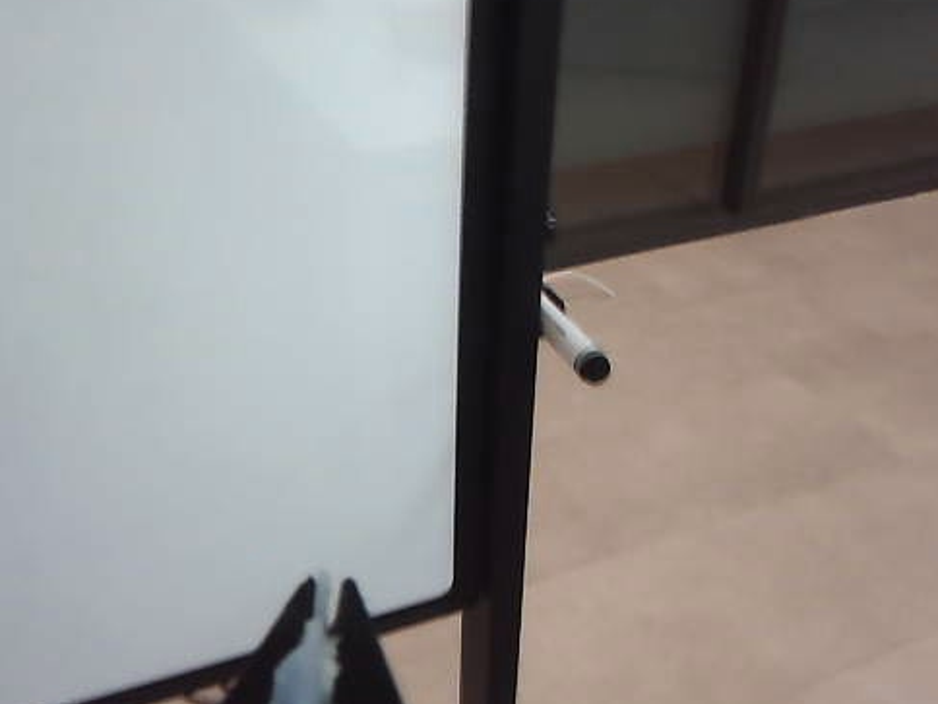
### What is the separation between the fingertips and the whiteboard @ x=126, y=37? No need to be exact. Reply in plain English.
264 millimetres from the fingertips.

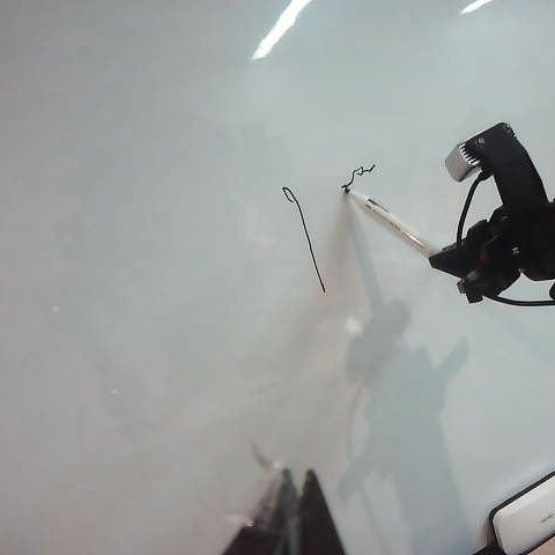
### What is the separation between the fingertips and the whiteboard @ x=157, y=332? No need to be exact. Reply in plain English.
432 millimetres from the fingertips.

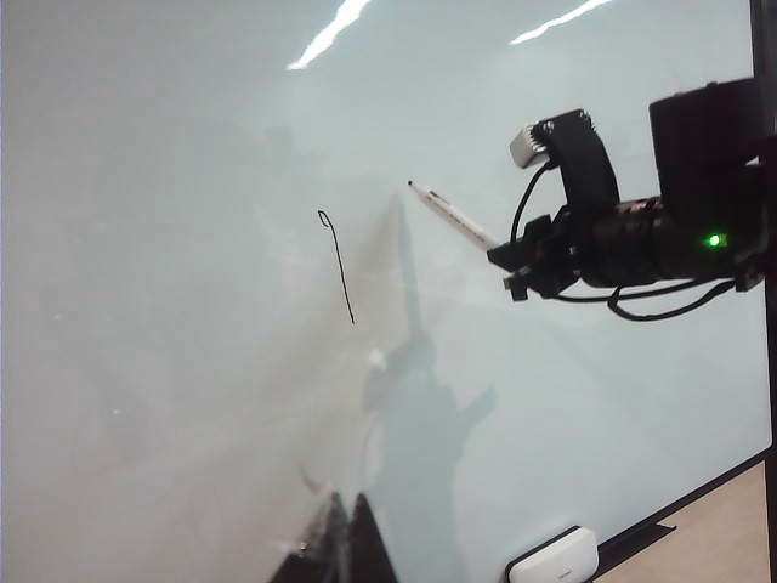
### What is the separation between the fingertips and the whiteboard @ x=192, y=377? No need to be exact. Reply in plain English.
439 millimetres from the fingertips.

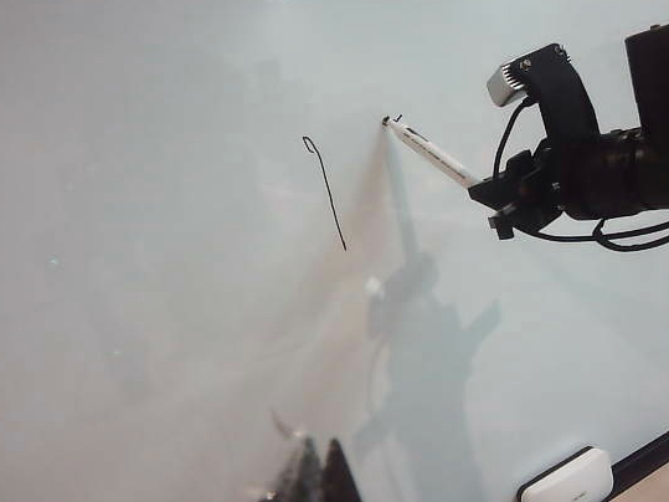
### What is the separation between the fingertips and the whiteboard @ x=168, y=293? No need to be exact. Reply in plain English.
434 millimetres from the fingertips.

